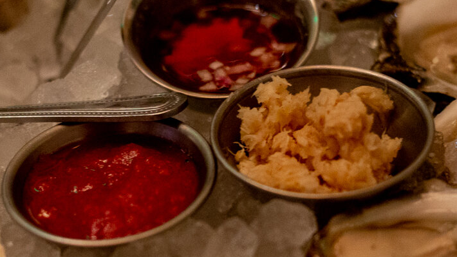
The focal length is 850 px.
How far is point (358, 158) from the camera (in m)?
0.249
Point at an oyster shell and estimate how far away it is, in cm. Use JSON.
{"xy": [448, 252], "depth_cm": 23.7}
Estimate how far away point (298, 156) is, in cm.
25.5
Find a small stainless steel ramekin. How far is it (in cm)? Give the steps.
Location: (340, 80)
Opposite edges: (213, 122), (433, 127)
Apparent span = sqrt((433 - 213)^2 + (127 - 122)^2) = 220 px
Actual span ≈ 6.9 cm
Distance = focal length * actual span / apparent span = 850 * 6.9 / 220 = 26.7 cm
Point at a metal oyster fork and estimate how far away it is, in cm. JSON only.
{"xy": [4, 113], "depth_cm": 28.2}
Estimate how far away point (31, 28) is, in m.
0.337
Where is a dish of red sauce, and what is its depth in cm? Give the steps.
Location: (109, 187)
Opposite edges: (22, 199), (197, 176)
Apparent span = sqrt((197 - 22)^2 + (199 - 176)^2) = 177 px
Actual span ≈ 5.5 cm
Distance = focal length * actual span / apparent span = 850 * 5.5 / 177 = 26.4 cm
